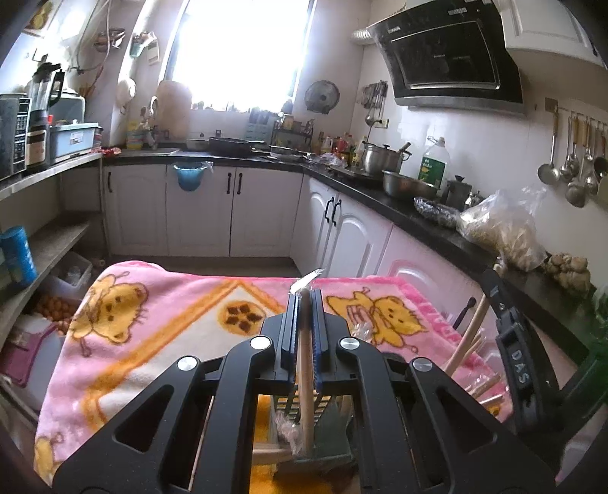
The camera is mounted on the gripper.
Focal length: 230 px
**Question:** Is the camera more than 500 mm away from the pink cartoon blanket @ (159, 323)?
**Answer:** no

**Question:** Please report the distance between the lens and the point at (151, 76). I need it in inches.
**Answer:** 45.6

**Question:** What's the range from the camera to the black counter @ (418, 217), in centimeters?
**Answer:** 65.2

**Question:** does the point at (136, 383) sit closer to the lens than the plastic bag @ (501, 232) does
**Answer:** yes

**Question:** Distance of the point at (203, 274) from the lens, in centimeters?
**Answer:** 130.8

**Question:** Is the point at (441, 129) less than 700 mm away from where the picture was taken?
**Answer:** no

